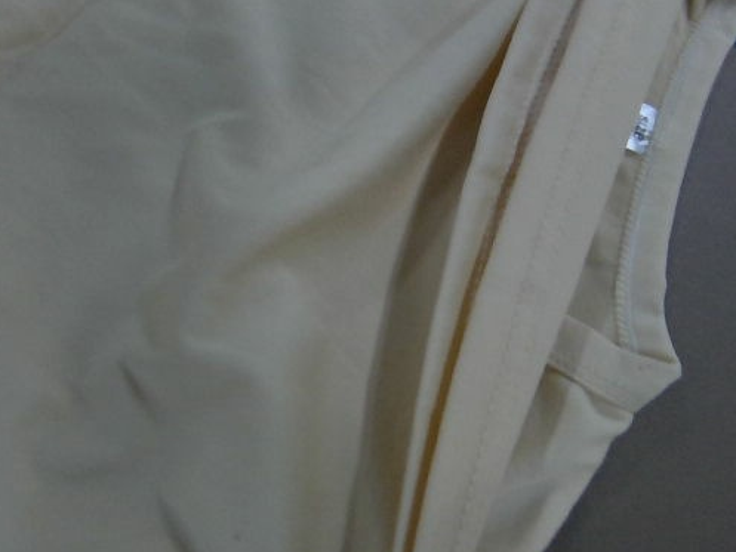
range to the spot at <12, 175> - 181 mm
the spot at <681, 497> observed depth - 209 mm
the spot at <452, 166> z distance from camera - 218 mm
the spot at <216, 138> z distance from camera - 202 mm
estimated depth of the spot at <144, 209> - 191 mm
